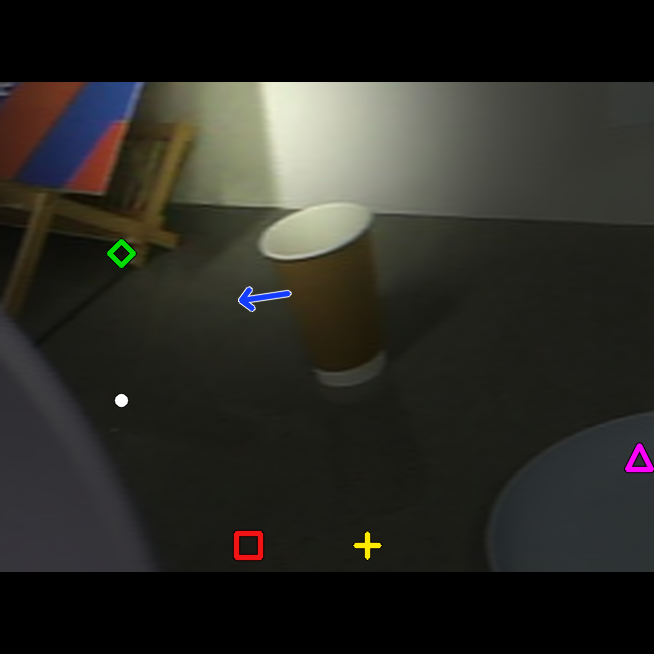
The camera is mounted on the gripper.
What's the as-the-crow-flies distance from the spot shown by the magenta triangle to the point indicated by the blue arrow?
approx. 47.9 centimeters
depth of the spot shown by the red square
approx. 79.2 centimeters
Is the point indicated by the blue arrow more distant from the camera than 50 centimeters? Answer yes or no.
yes
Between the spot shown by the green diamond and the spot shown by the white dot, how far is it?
approx. 34.1 centimeters
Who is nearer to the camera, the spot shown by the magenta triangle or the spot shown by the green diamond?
the spot shown by the magenta triangle
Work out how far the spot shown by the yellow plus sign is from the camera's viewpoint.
approx. 76.6 centimeters
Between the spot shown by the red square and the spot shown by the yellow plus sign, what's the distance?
approx. 8.6 centimeters
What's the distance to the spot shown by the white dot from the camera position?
approx. 101.3 centimeters
